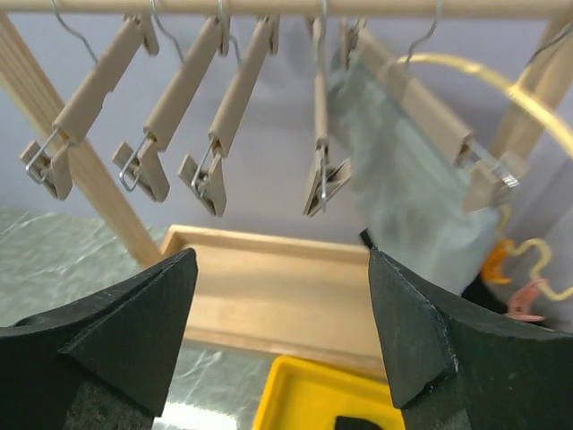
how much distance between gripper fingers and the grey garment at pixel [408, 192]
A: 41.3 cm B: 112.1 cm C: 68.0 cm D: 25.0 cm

D

